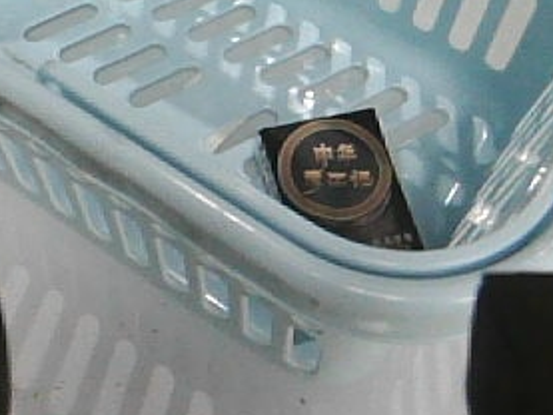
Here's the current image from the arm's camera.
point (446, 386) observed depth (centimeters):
42.0
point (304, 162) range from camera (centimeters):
41.9
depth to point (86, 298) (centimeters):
42.4
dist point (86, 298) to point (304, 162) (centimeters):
10.9
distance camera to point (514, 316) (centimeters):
10.7
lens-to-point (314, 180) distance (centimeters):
41.6
